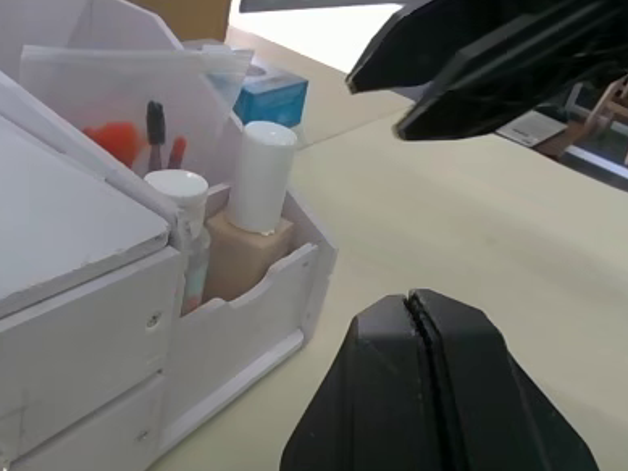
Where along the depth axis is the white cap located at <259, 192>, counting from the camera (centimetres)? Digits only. 27.9
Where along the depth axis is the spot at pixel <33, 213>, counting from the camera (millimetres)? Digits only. 187
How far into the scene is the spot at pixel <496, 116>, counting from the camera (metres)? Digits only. 0.190
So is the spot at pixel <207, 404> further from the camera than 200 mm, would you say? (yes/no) Yes
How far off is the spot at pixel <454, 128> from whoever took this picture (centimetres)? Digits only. 19.3
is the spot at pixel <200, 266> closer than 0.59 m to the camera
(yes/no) Yes
